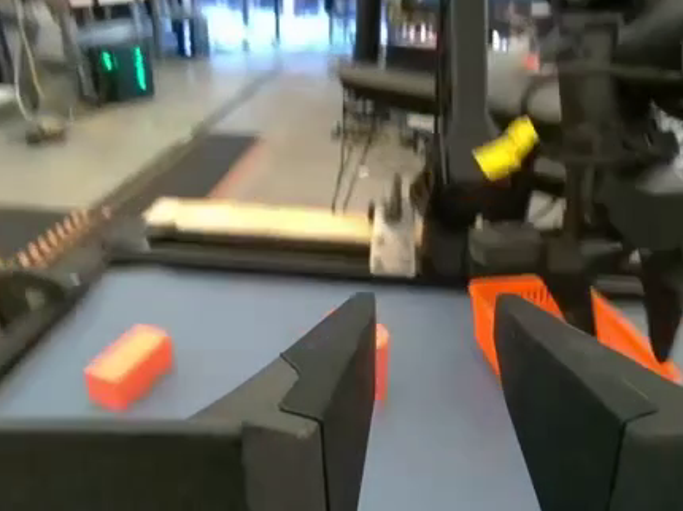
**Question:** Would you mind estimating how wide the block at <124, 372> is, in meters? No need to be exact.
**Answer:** about 0.05 m

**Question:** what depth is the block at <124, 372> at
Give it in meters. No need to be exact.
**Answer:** about 0.38 m

